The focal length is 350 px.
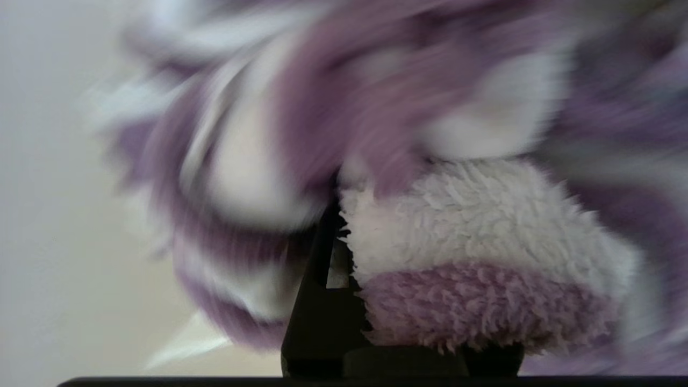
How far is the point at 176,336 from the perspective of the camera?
0.187 m

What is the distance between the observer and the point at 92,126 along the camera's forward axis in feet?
0.554

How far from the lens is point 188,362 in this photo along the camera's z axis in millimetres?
187

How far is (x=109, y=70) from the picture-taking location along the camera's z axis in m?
0.161

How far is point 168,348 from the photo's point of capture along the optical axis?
188mm

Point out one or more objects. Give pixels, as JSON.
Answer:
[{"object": "towel", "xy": [456, 241]}]
